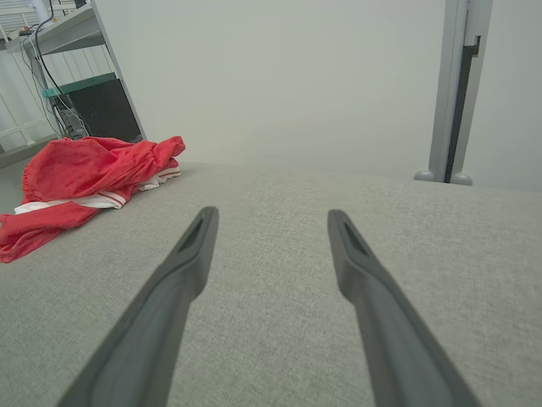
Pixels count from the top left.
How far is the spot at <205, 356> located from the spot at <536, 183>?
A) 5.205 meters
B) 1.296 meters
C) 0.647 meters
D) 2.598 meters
C)
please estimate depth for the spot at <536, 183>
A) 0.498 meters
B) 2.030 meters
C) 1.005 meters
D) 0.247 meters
A)
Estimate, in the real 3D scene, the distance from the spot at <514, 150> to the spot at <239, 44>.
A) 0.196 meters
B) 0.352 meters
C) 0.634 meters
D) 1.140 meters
C)
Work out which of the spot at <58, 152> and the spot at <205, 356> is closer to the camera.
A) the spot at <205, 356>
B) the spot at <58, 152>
A)
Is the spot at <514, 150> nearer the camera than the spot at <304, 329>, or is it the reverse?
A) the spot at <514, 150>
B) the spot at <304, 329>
B)
